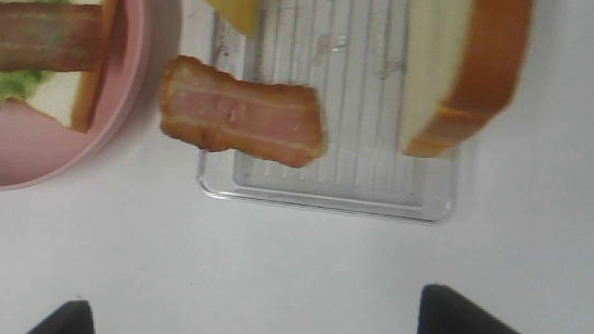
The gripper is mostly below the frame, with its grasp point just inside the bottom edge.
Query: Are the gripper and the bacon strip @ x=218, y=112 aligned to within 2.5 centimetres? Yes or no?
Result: Yes
